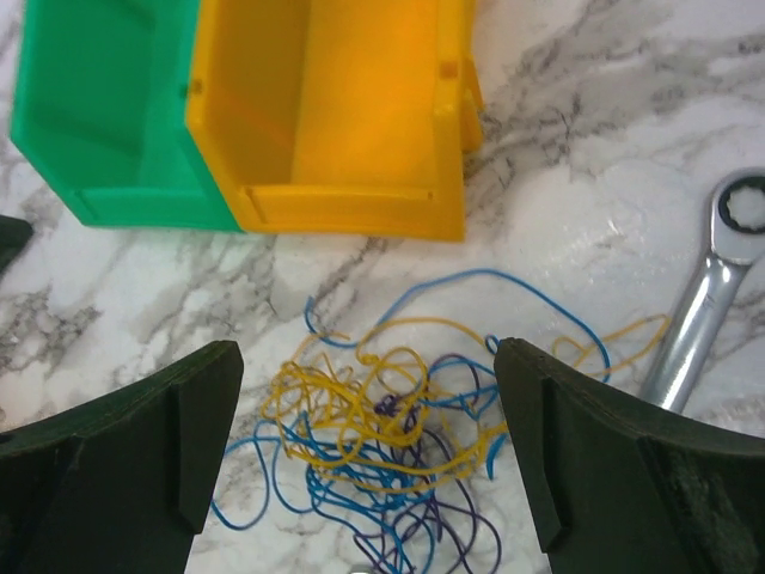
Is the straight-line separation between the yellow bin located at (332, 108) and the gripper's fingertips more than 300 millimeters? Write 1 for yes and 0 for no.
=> 0
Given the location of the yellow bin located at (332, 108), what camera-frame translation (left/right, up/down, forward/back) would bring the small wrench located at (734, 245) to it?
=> Left by 178 millimeters; up by 86 millimeters; forward by 73 millimeters.
